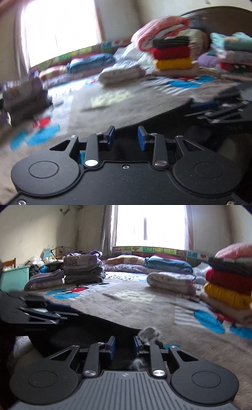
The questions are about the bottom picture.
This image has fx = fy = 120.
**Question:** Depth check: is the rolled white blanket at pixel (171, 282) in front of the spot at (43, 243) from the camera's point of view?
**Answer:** Yep.

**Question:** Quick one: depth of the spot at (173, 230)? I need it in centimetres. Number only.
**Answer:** 140.0

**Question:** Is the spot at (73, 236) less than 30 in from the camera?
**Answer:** Nope.

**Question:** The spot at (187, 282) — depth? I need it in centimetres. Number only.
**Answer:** 45.2

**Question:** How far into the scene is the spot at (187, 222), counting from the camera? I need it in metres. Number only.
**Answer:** 1.196

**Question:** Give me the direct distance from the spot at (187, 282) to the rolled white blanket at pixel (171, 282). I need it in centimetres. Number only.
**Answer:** 7.2

